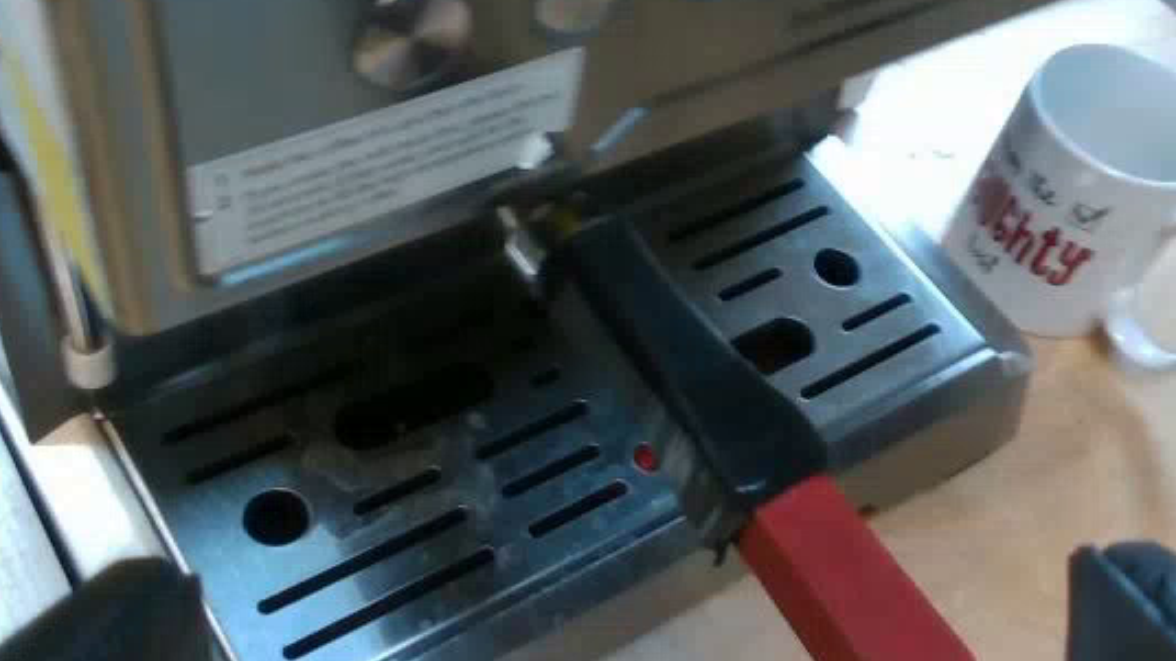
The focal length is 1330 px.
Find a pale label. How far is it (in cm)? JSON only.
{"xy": [380, 165], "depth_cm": 21.6}
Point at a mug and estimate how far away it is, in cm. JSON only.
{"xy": [1093, 187], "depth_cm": 49.4}
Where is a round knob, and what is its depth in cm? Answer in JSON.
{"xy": [413, 27], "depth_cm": 19.8}
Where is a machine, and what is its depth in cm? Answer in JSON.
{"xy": [553, 12], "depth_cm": 21.4}
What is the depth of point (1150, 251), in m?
0.522
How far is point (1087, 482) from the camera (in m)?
0.520
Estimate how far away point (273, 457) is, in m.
0.397
